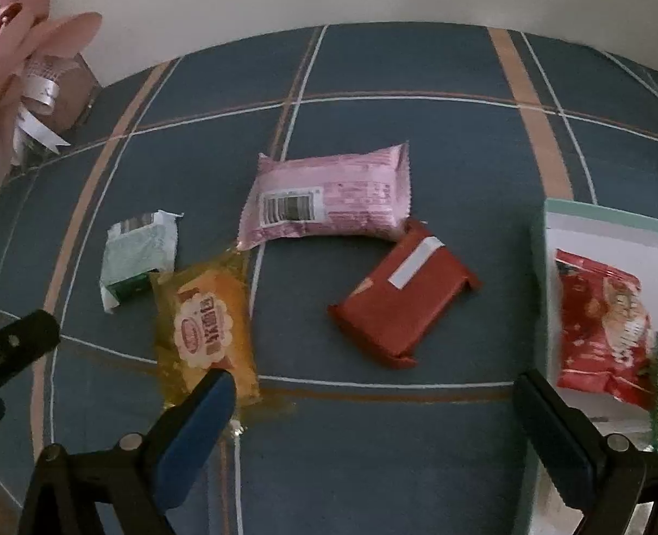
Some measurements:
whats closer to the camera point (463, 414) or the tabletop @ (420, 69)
point (463, 414)
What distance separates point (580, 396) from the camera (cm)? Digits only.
12.6
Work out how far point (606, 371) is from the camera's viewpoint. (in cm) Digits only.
11.4
